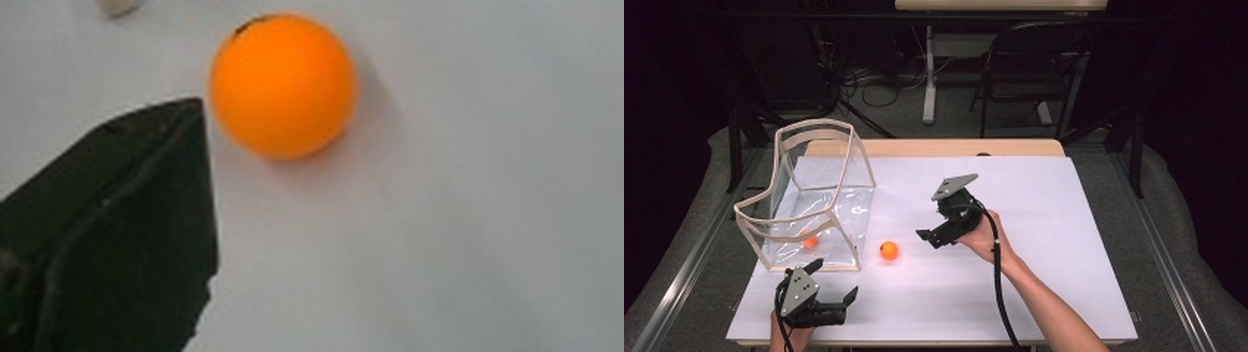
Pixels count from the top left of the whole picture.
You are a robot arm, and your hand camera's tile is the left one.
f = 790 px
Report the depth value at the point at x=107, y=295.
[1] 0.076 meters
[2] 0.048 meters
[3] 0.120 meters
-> 1
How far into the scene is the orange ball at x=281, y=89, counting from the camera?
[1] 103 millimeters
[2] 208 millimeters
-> 2
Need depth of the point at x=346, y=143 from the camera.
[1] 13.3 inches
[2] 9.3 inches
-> 2
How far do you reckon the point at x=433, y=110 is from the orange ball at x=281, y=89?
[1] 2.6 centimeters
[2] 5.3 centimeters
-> 2
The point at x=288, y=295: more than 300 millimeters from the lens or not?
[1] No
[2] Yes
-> 1
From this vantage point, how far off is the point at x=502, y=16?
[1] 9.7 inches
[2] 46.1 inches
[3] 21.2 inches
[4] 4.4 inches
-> 1
